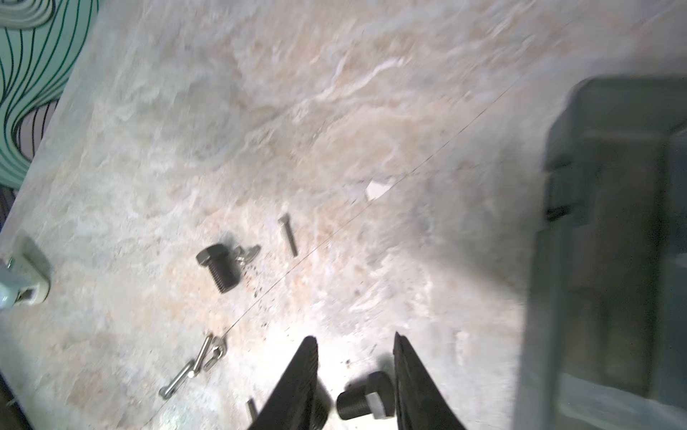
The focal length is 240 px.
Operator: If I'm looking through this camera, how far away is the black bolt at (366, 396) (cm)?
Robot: 16.7
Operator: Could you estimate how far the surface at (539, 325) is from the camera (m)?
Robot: 0.142
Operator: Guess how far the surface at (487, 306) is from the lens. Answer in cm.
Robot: 16.7
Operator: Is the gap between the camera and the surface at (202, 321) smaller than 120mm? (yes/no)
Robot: no
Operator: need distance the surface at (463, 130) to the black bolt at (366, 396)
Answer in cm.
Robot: 19.7
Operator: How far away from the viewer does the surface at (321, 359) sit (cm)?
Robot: 19.4
